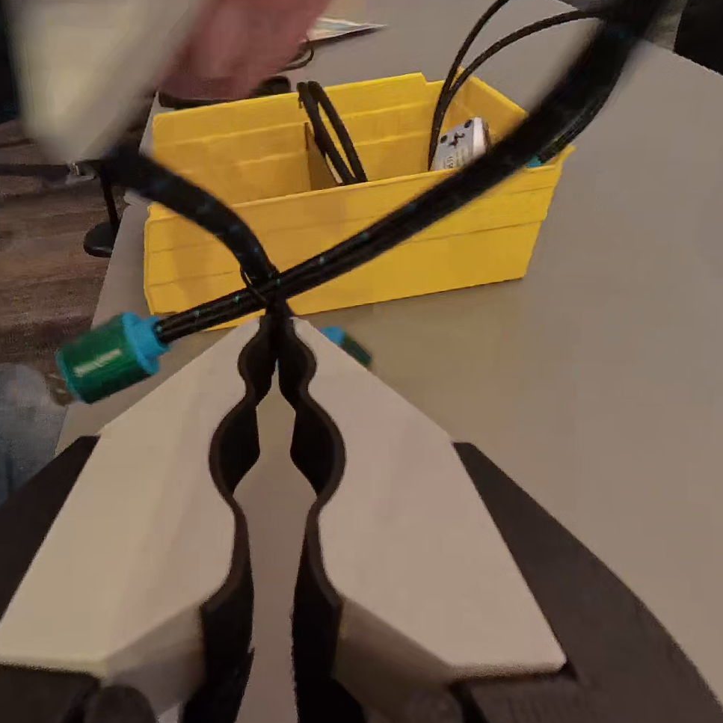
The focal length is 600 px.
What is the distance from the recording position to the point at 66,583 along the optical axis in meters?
0.07

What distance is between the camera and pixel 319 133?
0.44 metres

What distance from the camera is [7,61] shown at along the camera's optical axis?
131 millimetres

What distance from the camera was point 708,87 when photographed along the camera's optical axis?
806 mm

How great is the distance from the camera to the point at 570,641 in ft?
0.23

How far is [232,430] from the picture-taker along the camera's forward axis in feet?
0.32

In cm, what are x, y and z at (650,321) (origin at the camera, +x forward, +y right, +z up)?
(44.7, 18.7, 2.6)

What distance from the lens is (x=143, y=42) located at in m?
0.06

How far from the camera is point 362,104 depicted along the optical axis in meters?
0.56

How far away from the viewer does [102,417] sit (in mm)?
376
